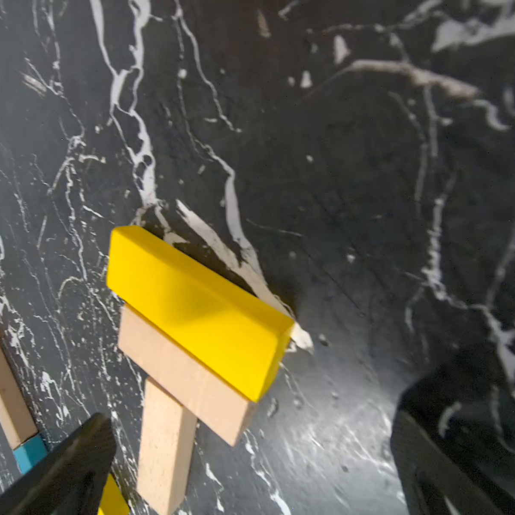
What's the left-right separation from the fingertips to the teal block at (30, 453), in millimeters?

197 mm left to line up with the teal block at (30, 453).

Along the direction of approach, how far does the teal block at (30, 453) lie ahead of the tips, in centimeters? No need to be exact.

About 9 cm.

